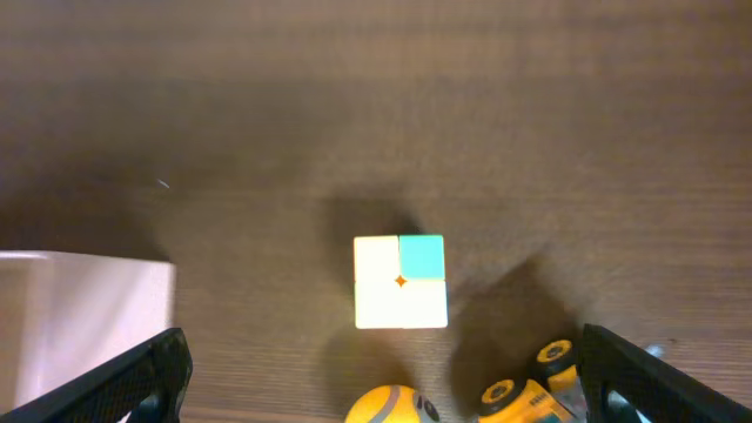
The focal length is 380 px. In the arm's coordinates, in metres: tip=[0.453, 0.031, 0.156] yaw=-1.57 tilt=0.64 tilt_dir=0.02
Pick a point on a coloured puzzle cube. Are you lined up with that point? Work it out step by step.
Coloured puzzle cube: pixel (401, 281)
Spot straight below the gripper: (376, 319)
Gap right in the image ≈ 0.014 m
Gap up in the image ≈ 0.021 m
Image right, in the arm's axes = (cos(yaw), sin(yaw)) = (cos(-1.57), sin(-1.57)) = (0.001, -1.000)
Image up, in the arm's axes = (-sin(yaw), cos(yaw)) = (1.000, 0.001)
Move = gap right × image right + gap up × image up = 0.014 × (0.001, -1.000) + 0.021 × (1.000, 0.001) = (0.021, -0.014) m
New position = tip + move = (0.453, 0.031) + (0.021, -0.014) = (0.474, 0.017) m
Distance to move = √(0.021² + (-0.014)²) = 0.025 m
Lined up (within 0.02 m)? 0.025 ≥ 0.02, so no
